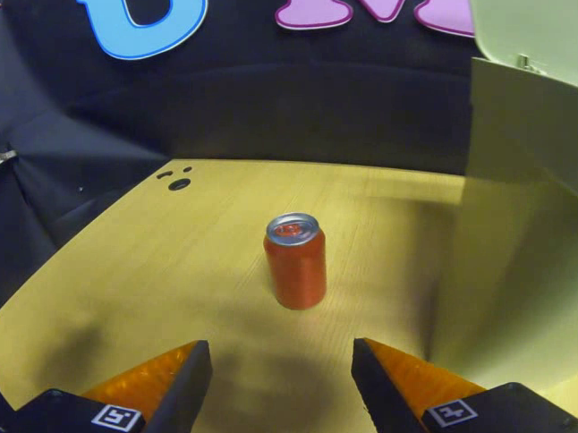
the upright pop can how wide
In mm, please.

Close to 58 mm.

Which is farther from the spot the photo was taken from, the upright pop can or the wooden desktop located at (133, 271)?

The more distant is the wooden desktop.

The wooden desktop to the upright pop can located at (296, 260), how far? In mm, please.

Straight line: 319 mm.

